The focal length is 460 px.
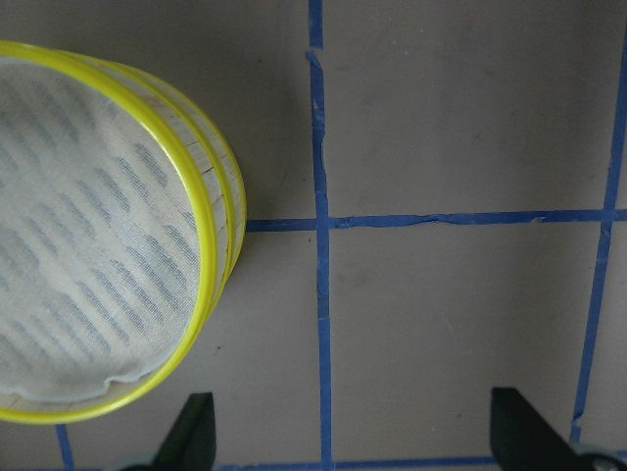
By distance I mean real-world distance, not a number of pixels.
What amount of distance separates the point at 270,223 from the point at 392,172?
0.349 feet

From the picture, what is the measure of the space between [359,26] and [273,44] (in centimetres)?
6.4

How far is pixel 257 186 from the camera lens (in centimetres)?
36.5

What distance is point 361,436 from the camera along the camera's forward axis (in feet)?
1.404

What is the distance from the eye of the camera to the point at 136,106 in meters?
0.230

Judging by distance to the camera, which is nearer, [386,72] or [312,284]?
[386,72]

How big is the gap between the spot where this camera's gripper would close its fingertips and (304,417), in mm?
285

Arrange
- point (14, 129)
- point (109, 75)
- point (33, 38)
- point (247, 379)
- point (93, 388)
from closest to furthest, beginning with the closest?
point (109, 75), point (14, 129), point (93, 388), point (33, 38), point (247, 379)

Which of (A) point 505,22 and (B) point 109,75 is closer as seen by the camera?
(B) point 109,75

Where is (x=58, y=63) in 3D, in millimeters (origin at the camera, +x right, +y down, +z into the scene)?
(-127, -85, 224)

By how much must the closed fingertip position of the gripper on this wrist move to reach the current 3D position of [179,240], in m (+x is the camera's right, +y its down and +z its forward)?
(-0.096, -0.054, 0.122)

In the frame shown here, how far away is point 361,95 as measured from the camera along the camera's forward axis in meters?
0.348

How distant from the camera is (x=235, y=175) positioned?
1.117 feet

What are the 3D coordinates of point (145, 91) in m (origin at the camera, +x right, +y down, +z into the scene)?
(-0.094, -0.079, 0.252)

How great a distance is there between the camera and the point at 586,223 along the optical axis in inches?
14.84

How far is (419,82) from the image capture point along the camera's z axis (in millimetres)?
347

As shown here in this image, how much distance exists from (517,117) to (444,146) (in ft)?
0.197

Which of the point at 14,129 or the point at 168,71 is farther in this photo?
the point at 168,71

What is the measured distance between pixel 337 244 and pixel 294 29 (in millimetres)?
168

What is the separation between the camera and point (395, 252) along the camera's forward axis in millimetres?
381

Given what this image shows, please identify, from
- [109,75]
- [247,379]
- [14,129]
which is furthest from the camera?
[247,379]

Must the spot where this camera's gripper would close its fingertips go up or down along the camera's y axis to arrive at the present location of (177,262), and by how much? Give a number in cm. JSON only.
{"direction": "up", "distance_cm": 4.1}

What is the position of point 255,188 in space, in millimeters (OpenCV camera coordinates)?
(-48, -37, 366)

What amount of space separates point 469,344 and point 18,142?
0.374 m

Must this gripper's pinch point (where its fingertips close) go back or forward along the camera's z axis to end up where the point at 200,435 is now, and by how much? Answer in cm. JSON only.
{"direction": "back", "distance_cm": 3.2}

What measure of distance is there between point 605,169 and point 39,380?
0.446m

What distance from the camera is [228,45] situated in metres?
0.338
